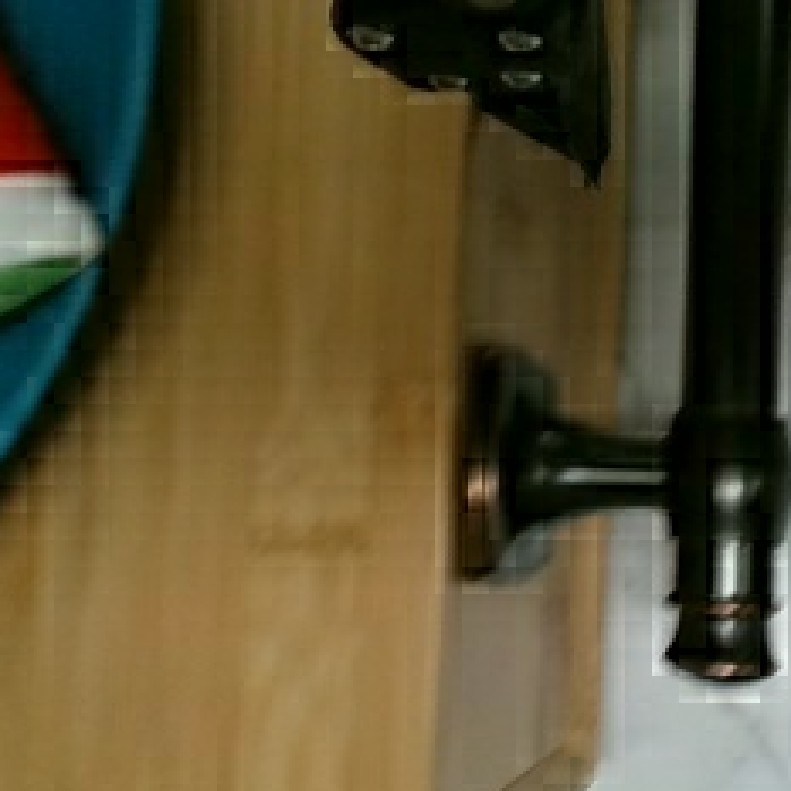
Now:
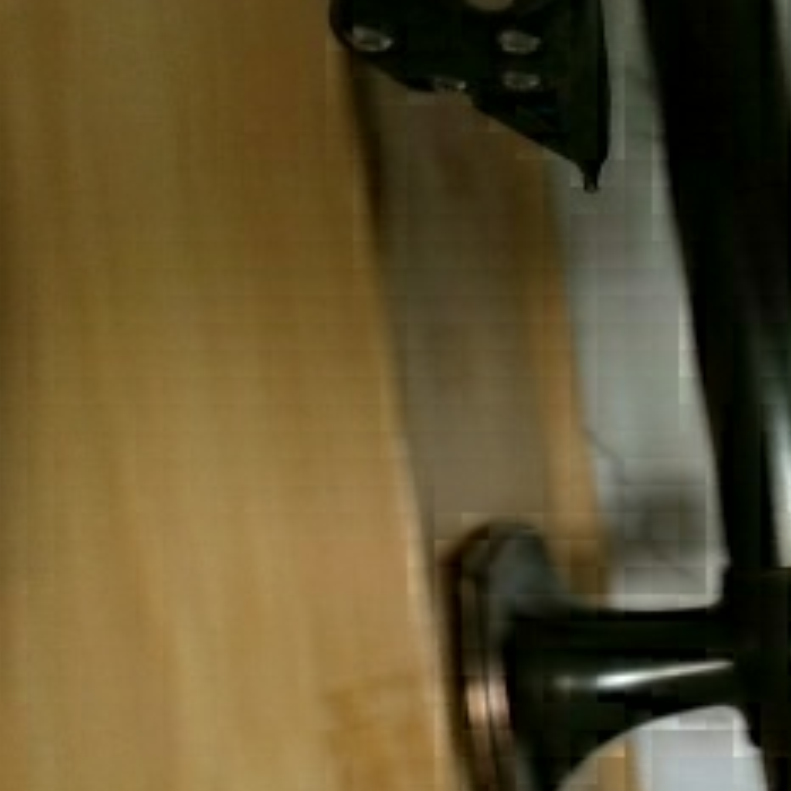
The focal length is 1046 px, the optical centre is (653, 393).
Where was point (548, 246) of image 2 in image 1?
[626, 208]
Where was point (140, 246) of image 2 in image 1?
[337, 78]
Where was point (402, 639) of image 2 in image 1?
[435, 349]
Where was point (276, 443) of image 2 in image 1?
[388, 212]
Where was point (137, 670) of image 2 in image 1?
[269, 339]
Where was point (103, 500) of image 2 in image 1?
[275, 229]
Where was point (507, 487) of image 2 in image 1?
[542, 342]
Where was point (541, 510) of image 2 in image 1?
[567, 380]
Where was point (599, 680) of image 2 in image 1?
[567, 462]
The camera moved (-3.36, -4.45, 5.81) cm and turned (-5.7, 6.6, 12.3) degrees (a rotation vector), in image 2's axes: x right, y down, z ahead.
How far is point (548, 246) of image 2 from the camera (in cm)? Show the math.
Match in image 1: (626, 208)
Lens distortion: small
With the camera's turn undone = (626, 208) rotated by (5.7, -6.6, -12.3) degrees = (452, 120)
Disparity in y = 120 - 246 = -126 px
Pixels from centre = 120 - 393 = -273 px
Depth = (focal length × move down - pixels from centre × move ahead) / disparity = (1046 × (-4.45) - (-273) × 5.81) / (-126) = (-4654.7 - (-1586.13)) / (-126) = -3068.57 / (-126) = 24.4 cm
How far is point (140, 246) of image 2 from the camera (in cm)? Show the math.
Match in image 1: (337, 78)
Lens distortion: small
With the camera's turn undone = (337, 78) rotated by (5.7, -6.6, -12.3) degrees = (110, 39)
Disparity in y = 39 - 246 = -207 px
Pixels from centre = 39 - 393 = -354 px
Depth = (focal length × move down - pixels from centre × move ahead) / disparity = (1046 × (-4.45) - (-354) × 5.81) / (-207) = (-4654.7 - (-2056.74)) / (-207) = -2597.96 / (-207) = 12.6 cm
